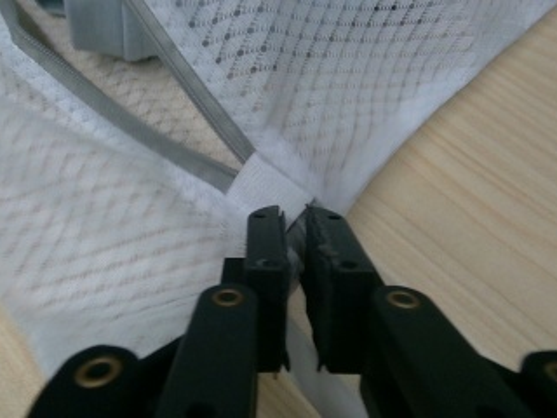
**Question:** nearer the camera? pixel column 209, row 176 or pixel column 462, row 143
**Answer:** pixel column 209, row 176

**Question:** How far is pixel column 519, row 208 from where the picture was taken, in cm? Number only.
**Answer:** 15.4

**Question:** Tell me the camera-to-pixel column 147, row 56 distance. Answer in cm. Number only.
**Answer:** 15.6

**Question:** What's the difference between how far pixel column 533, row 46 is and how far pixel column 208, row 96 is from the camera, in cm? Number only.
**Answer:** 6.6

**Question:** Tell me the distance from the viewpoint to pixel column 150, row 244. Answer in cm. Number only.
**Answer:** 11.2

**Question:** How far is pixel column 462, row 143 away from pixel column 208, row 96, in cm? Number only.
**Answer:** 10.8

